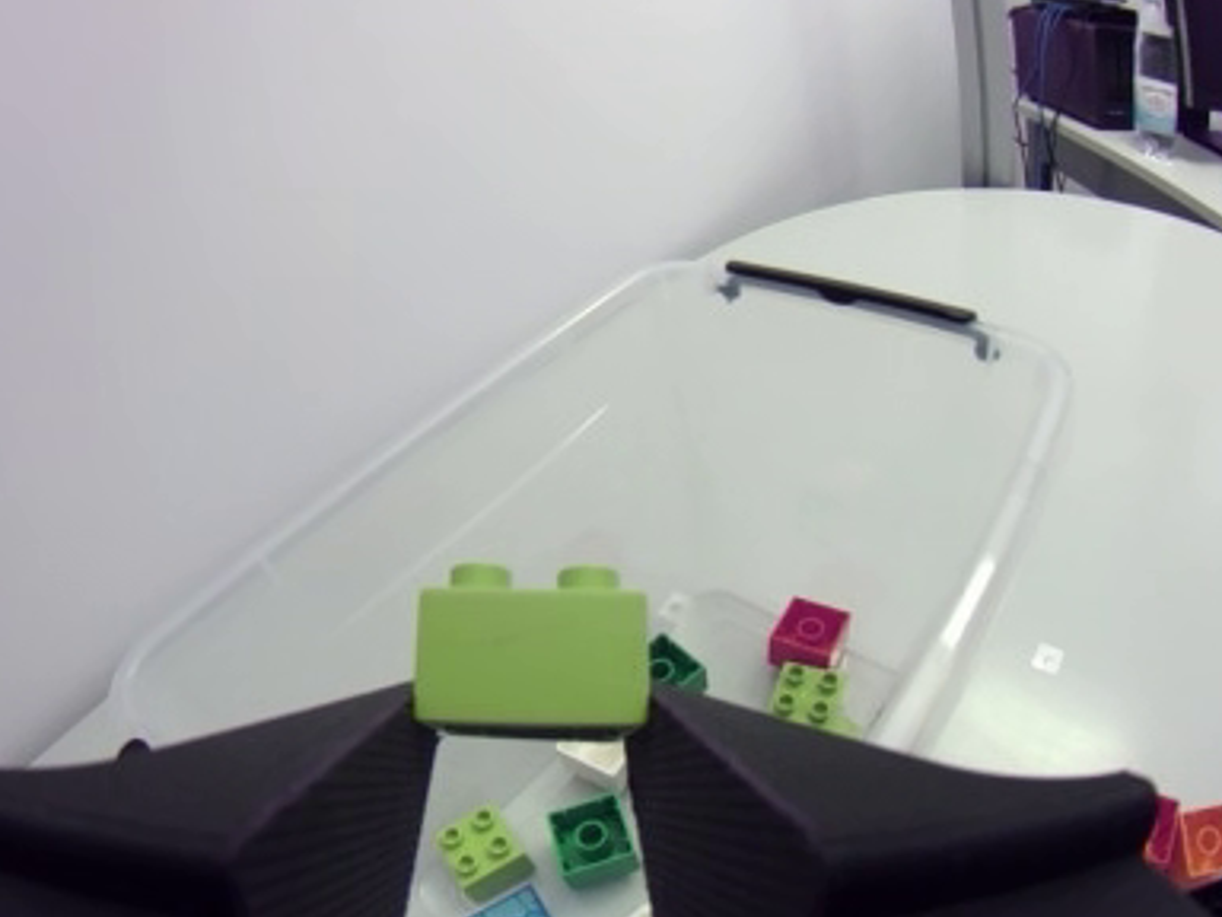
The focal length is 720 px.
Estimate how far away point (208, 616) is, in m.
0.210
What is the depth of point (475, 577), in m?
0.099
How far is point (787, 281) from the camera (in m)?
0.256
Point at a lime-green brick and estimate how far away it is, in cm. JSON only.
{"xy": [533, 651], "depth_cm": 9.3}
